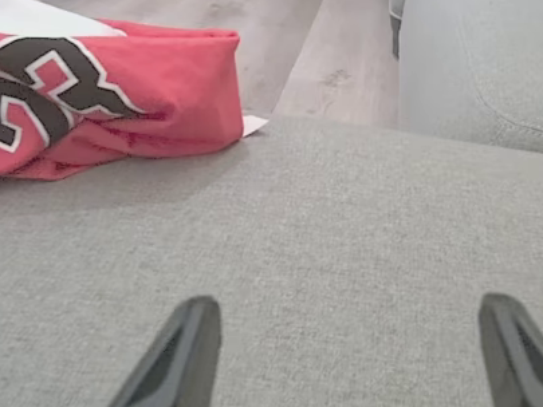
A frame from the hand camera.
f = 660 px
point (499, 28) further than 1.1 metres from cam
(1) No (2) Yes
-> (1) No
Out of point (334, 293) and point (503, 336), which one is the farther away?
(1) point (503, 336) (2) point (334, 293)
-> (2) point (334, 293)
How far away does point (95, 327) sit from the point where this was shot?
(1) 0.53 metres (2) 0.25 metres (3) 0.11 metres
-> (2) 0.25 metres
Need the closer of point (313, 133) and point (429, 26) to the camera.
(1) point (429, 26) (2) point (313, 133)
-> (2) point (313, 133)
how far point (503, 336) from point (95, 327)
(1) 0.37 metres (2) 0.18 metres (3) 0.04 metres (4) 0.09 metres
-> (2) 0.18 metres
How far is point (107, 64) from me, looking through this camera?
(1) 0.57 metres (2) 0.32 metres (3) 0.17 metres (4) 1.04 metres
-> (2) 0.32 metres
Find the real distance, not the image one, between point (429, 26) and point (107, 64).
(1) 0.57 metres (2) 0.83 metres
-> (2) 0.83 metres
